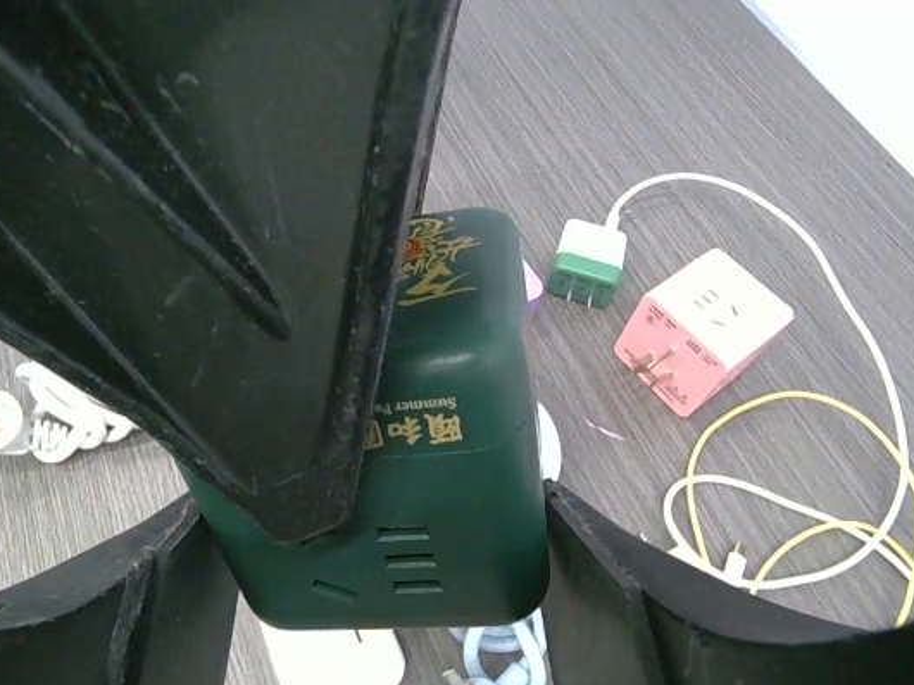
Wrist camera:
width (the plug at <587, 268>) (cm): 4.1
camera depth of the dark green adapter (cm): 10.5
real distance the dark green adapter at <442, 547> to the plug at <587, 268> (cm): 33.6
